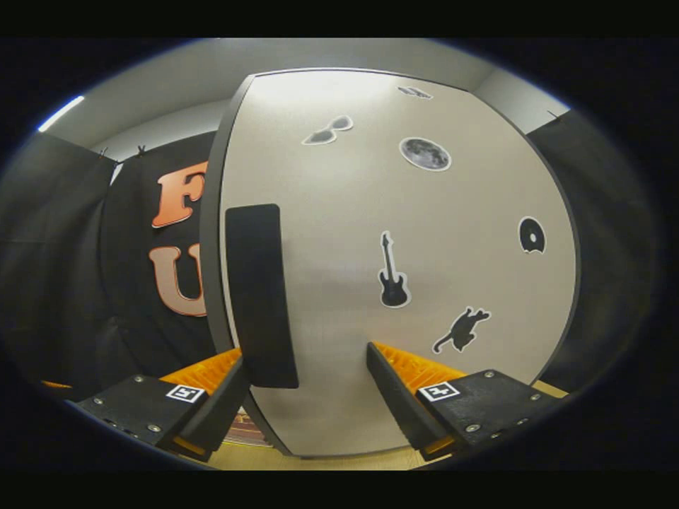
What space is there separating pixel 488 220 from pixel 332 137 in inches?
5.87

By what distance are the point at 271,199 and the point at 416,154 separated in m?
0.123

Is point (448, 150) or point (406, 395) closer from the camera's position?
point (406, 395)

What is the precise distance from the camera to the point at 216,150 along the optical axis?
0.144 m

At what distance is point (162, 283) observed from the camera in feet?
1.946

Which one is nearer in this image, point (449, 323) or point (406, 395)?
point (406, 395)

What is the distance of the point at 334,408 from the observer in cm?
14.0

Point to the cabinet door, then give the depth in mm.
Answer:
[395,268], 151 mm

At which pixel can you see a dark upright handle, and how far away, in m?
(259, 293), 0.108 m

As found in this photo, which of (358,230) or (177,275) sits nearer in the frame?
(358,230)

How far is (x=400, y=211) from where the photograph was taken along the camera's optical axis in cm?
15.5

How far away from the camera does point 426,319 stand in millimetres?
150

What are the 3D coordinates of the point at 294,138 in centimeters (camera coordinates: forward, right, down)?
(15.4, -3.2, -10.5)

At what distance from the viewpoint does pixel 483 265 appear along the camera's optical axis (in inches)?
6.17

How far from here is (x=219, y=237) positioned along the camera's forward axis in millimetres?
136

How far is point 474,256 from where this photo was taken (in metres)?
0.157

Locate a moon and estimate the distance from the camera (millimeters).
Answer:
(425, 153), 163 millimeters

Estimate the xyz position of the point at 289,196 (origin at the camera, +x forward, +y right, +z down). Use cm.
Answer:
(14.8, -3.4, -4.5)

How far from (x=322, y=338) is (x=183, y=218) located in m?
0.735

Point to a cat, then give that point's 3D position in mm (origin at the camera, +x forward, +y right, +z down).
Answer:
[460, 331], at (152, 98, 67)
